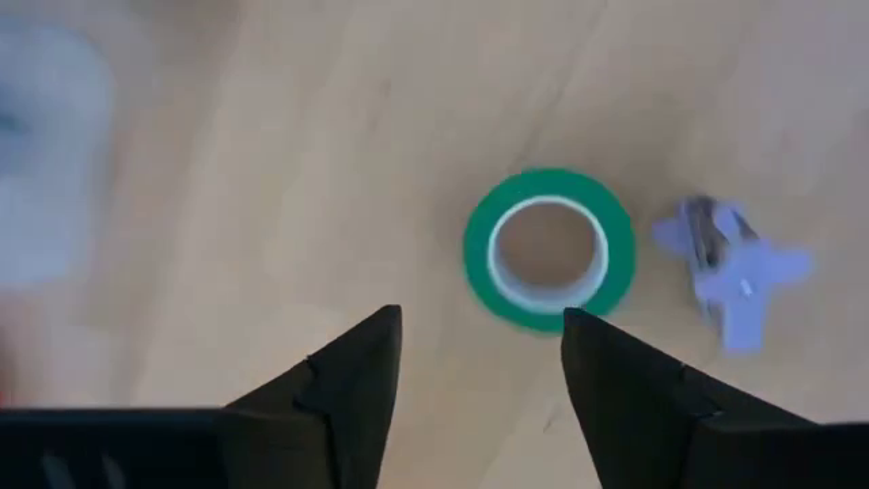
Prompt: How far is it, along the gripper's heading, from the fingertips to the green tape roll near 530,304 in centimetres?
Response: 4.7 centimetres.

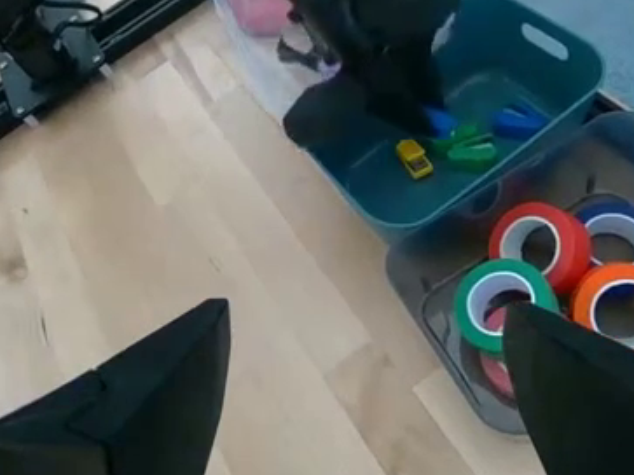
Prompt: How far is it, along the gripper's heading, from the fingertips to the teal bin near 514,58 in centimetres?
Response: 40.2 centimetres.

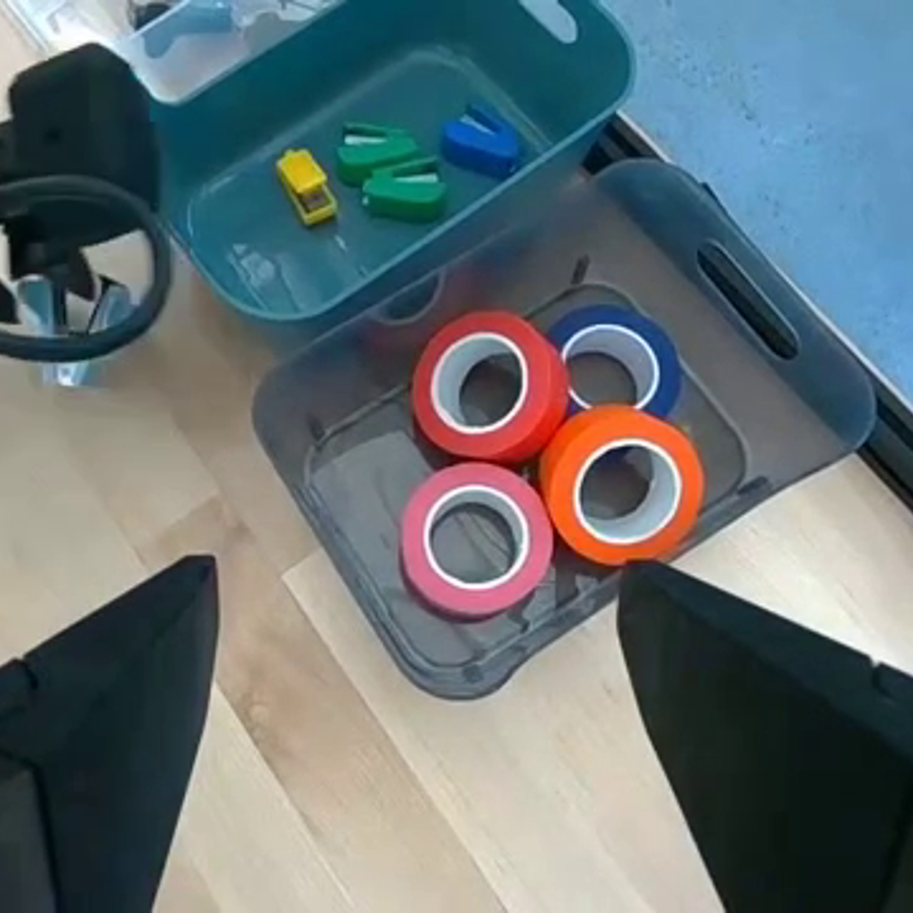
Prompt: How far is it, along the gripper's heading, from the fingertips to the blue roll near 602,330 in centimetres?
Response: 26.2 centimetres.

